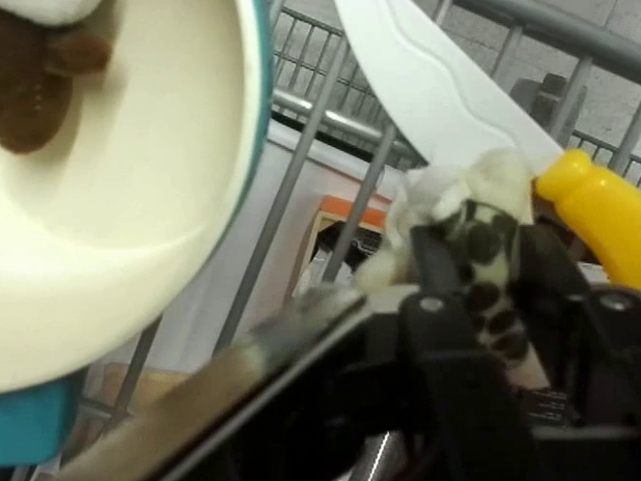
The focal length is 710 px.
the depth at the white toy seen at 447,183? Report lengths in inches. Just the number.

6.7

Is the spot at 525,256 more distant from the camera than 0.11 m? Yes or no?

yes

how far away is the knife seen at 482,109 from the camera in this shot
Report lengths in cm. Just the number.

18.2

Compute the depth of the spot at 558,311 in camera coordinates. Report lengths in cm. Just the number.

12.6

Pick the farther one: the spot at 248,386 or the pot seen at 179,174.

pot seen at 179,174

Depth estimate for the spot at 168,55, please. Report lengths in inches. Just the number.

6.8

